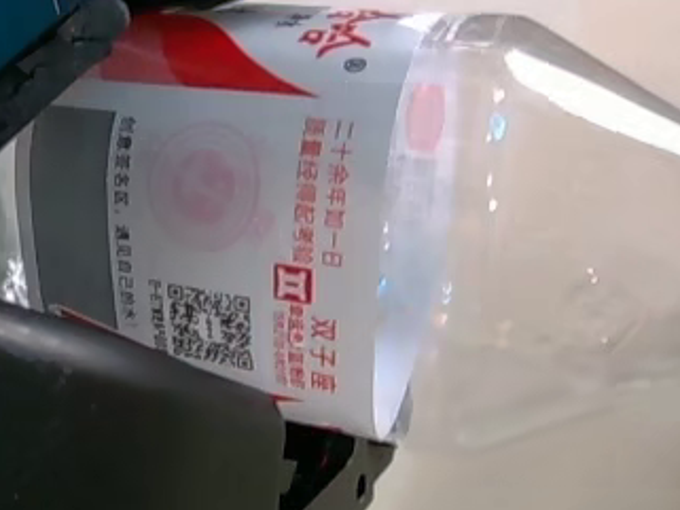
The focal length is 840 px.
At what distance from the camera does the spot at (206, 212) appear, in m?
roughly 0.091 m
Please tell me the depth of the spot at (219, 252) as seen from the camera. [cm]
roughly 9.2 cm
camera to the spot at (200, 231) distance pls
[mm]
roughly 92 mm
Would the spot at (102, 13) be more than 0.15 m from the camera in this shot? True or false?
false
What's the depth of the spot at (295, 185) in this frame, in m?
roughly 0.088 m
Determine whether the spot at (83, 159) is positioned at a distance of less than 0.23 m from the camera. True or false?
true
